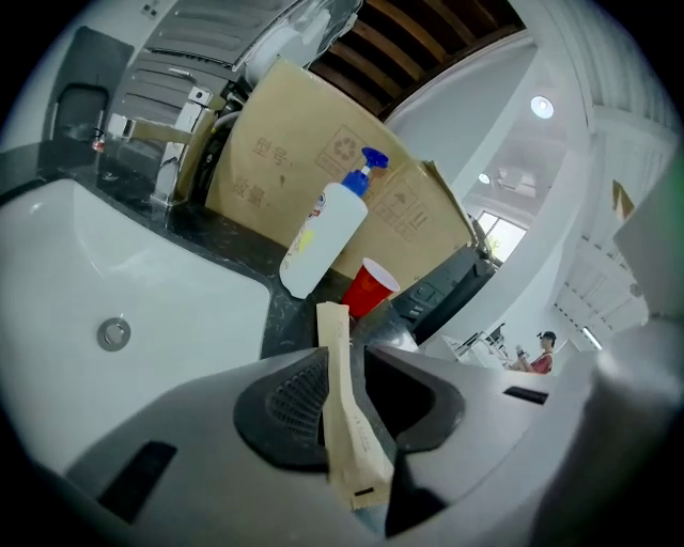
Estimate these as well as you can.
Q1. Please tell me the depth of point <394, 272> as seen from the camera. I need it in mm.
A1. The depth is 376mm.

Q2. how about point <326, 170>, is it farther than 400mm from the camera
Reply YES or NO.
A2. NO

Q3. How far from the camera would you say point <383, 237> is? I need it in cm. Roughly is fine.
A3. Around 31cm.

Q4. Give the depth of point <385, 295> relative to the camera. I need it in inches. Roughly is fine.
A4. 9in or so.

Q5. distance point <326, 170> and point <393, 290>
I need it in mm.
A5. ~210mm

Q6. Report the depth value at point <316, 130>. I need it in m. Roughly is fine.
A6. 0.19m, roughly.

